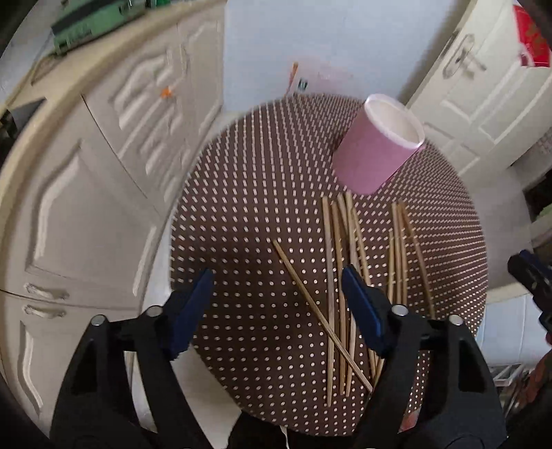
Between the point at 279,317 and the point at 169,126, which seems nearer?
the point at 279,317

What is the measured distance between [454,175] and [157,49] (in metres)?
0.823

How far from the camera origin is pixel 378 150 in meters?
0.198

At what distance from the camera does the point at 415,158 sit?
0.335m

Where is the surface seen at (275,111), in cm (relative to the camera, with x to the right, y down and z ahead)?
(-0.3, -16.3, 31.5)

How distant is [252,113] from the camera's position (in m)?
0.306

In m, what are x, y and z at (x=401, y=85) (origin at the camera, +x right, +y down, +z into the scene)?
(0.636, -0.655, 0.803)

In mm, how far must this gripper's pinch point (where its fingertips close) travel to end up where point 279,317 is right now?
100

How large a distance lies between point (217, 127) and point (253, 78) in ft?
1.170

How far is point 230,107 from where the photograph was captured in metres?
1.196

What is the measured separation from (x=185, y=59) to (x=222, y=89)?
1.707 feet

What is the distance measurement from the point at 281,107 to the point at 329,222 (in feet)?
0.683

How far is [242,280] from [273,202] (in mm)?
96

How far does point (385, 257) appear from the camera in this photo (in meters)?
0.244

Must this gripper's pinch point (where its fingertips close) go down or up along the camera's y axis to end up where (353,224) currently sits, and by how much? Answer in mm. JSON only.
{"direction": "up", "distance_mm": 21}

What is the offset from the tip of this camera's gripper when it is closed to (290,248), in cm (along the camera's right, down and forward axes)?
(1.5, 0.4, 10.2)

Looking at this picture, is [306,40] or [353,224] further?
[306,40]

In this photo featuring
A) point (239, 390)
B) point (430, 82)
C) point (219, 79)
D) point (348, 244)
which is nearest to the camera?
point (239, 390)

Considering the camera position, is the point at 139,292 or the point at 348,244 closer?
the point at 348,244

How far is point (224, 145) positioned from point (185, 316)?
0.241 m

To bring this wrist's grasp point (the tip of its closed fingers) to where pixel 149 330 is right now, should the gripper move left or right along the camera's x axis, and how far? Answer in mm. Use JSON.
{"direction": "left", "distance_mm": 47}

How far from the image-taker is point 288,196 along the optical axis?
0.256 metres

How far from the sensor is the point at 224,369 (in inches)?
6.65

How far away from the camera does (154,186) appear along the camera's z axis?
673mm

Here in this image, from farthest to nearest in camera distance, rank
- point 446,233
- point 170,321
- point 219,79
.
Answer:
point 219,79 > point 446,233 > point 170,321

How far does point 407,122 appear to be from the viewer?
20.6 cm

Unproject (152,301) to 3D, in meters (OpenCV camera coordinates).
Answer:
(-0.540, 0.377, 0.748)
